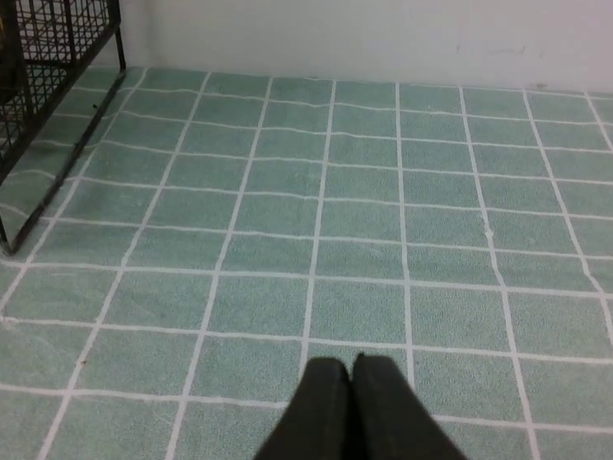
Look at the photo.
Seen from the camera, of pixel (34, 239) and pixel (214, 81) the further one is pixel (214, 81).
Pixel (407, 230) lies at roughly 42 cm from the camera.
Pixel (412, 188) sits 45 cm from the camera.
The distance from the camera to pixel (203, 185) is 45 cm.
